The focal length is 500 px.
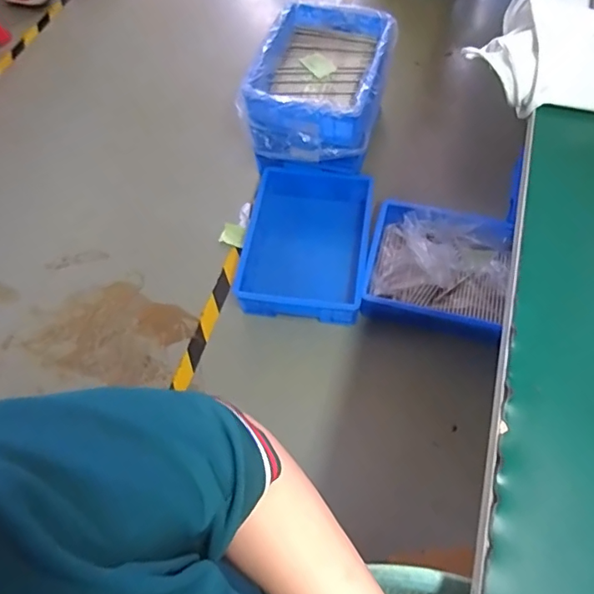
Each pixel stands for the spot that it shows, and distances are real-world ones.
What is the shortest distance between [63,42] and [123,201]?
28.25 inches

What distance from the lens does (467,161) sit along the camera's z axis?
1.809m

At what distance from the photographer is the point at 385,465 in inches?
45.23

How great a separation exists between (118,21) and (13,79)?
1.293 ft

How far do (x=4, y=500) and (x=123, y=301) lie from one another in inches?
46.66

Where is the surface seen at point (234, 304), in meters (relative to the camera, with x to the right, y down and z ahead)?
(-0.152, 0.015, 1.252)

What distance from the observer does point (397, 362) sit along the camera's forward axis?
1178 mm

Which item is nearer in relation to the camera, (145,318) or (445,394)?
(445,394)

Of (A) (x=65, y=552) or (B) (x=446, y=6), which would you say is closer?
(A) (x=65, y=552)

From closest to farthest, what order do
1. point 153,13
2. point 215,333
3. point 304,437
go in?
point 304,437 → point 215,333 → point 153,13

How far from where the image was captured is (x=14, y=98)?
1.592 meters

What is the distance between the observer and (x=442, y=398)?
114.6 centimetres

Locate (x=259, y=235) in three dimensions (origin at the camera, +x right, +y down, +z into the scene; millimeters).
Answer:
(-97, -164, 1319)

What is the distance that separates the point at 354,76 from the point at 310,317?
0.654 m

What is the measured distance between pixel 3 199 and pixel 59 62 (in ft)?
1.846

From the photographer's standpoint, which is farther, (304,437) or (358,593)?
(304,437)

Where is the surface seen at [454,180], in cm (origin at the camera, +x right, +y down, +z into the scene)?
(60.7, -44.8, 184.5)

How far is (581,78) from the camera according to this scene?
52.7cm

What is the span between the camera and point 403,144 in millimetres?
1898

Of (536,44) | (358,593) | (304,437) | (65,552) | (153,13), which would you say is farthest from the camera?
(153,13)

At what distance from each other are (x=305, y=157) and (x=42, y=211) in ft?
2.411

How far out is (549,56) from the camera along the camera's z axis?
529 mm

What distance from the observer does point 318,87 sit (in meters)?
1.288
